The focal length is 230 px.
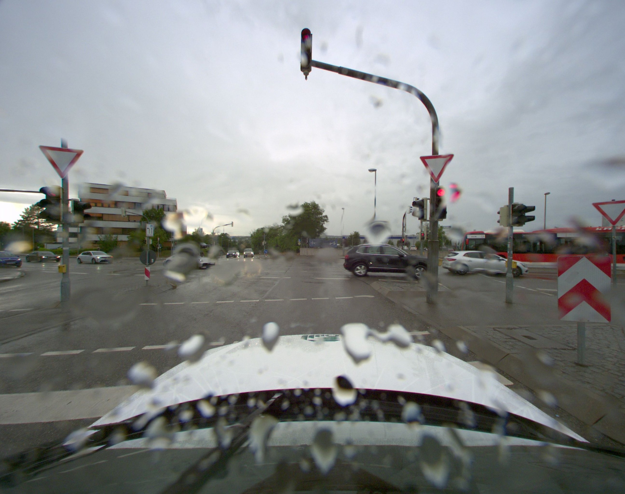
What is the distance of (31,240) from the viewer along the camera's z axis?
245ft

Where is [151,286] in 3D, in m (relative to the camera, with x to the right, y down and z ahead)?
(-6.27, 1.52, 8.85)

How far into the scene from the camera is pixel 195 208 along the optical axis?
38108mm

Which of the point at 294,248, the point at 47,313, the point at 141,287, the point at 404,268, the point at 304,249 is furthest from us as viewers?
the point at 294,248

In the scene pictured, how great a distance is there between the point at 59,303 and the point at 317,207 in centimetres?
4463

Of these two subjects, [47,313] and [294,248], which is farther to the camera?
[294,248]

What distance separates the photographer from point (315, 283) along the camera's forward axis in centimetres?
986

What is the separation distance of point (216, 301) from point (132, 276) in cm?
414

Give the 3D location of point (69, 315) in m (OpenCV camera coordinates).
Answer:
(-5.83, 1.63, 5.51)

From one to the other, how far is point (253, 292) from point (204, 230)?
35.5 meters

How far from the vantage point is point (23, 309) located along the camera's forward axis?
247 inches

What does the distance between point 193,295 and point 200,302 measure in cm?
142

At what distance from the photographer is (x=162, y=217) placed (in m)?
54.7

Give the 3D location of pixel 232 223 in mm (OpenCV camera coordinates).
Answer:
(-15207, -3936, 42237)

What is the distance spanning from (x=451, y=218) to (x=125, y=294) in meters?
11.0

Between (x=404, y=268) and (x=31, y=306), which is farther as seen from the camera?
(x=404, y=268)

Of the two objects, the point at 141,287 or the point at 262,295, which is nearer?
the point at 262,295

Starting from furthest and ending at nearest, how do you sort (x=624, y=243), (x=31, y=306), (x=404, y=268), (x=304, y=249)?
1. (x=304, y=249)
2. (x=624, y=243)
3. (x=404, y=268)
4. (x=31, y=306)

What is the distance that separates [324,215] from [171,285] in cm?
4370

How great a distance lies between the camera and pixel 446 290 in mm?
7587

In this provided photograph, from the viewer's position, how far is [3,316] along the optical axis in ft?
18.4

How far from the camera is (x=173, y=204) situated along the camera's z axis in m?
62.0

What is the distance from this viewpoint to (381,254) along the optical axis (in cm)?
1363
